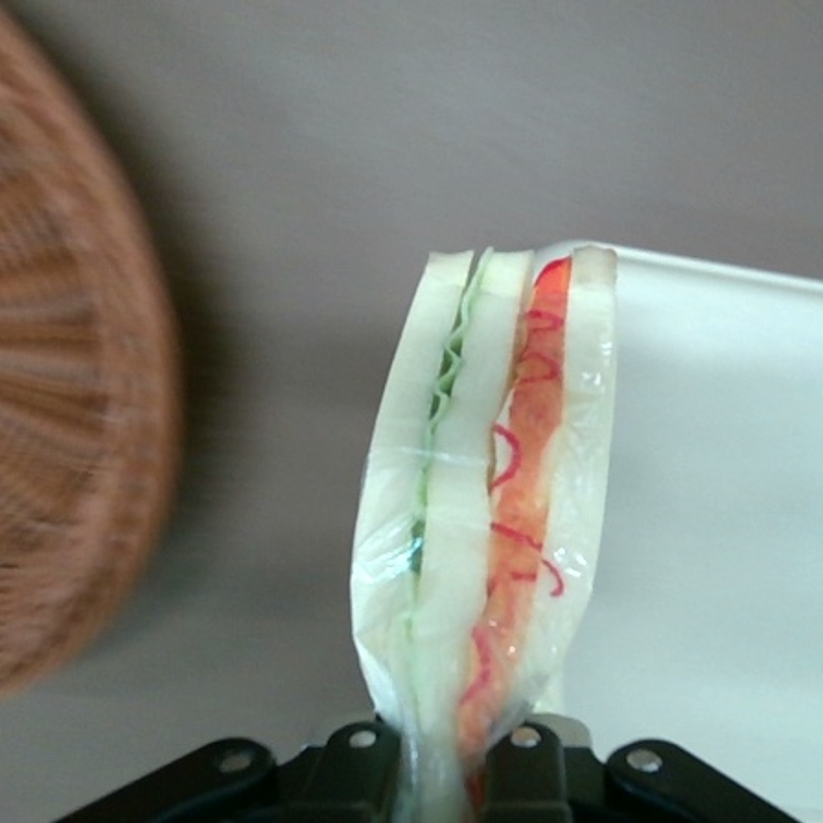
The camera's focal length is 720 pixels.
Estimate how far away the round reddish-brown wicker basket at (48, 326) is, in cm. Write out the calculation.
Real size ≈ 19.8 cm
Edge pixels: (52, 70), (52, 667)
Apparent size = 667 - 70 = 597 px
Depth = focal length · real size / apparent size = 720 · 19.8 / 597 = 23.9 cm
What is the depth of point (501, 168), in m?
0.262
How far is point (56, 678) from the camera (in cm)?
32.4
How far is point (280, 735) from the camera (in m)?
0.334
